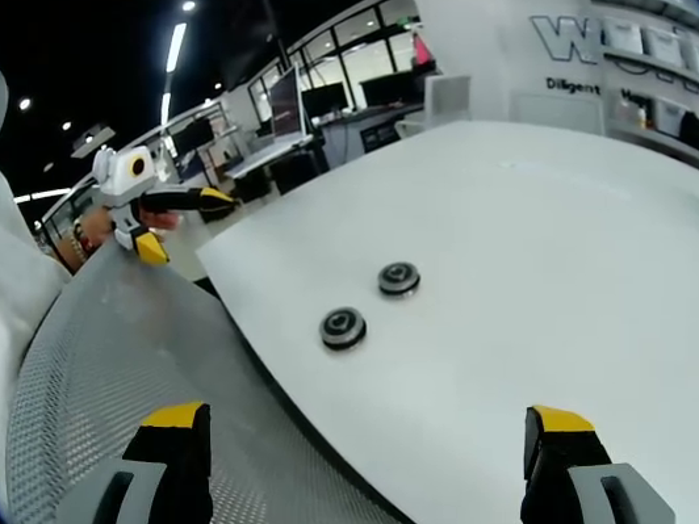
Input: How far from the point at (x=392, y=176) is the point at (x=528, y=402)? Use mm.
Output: 542 mm
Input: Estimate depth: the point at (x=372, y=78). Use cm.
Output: 315.2 cm
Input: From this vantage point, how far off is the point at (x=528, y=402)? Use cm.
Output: 14.9 cm
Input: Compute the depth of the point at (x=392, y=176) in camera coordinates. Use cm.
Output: 60.3 cm
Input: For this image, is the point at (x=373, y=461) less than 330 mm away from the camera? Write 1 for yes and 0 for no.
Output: 1
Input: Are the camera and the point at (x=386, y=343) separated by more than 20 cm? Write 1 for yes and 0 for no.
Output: 1
